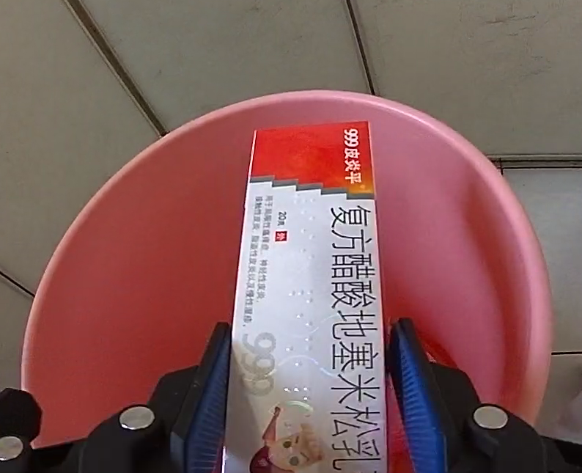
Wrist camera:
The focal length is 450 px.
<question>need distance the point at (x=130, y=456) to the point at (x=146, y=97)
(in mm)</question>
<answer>715 mm</answer>
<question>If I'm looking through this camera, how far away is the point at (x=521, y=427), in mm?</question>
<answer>71 mm</answer>
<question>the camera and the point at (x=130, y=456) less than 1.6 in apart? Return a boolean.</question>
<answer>False</answer>
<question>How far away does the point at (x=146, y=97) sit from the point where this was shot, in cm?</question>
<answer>69.7 cm</answer>
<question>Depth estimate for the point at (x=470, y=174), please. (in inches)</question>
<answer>6.5 in</answer>
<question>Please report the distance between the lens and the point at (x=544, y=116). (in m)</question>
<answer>0.558 m</answer>
